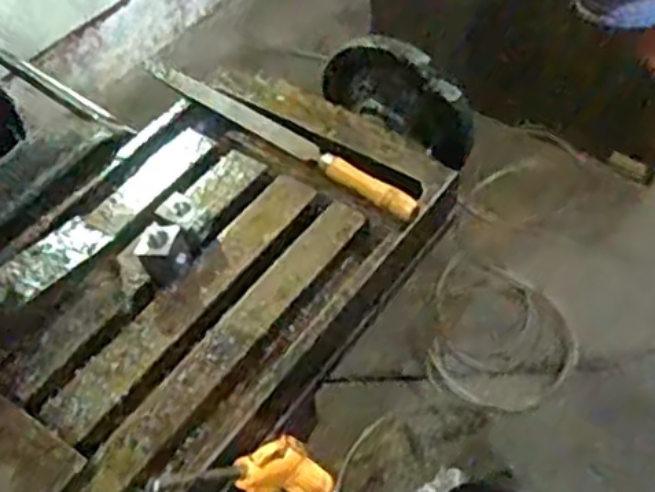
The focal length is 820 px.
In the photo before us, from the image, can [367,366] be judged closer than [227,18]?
Yes

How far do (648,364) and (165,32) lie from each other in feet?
4.801

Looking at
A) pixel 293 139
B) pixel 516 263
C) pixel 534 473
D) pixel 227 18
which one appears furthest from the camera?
pixel 227 18

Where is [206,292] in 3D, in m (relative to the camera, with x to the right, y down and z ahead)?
(-0.084, 0.032, 0.561)

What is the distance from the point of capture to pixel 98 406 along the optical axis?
504 mm

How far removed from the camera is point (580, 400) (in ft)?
4.959

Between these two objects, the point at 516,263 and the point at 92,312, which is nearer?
the point at 92,312

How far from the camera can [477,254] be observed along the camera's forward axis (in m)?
1.628

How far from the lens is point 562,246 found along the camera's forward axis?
1596 mm

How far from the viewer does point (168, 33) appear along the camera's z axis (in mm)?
2199

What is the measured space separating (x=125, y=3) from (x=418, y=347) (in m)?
1.142

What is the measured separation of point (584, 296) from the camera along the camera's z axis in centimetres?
156.8

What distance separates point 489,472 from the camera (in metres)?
1.449

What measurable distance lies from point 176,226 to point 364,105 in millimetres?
264

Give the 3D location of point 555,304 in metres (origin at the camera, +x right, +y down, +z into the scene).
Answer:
(0.437, 0.112, 1.581)

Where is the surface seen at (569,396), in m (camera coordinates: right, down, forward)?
(0.445, 0.277, 1.516)

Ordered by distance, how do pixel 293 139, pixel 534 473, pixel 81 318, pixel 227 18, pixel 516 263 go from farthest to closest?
1. pixel 227 18
2. pixel 516 263
3. pixel 534 473
4. pixel 293 139
5. pixel 81 318

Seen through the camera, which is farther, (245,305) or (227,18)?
(227,18)

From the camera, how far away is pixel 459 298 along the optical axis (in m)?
1.603

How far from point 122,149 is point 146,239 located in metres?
0.137

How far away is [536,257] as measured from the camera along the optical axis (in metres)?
1.609

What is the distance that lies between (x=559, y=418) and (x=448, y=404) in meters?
0.203

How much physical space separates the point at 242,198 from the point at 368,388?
0.926 meters
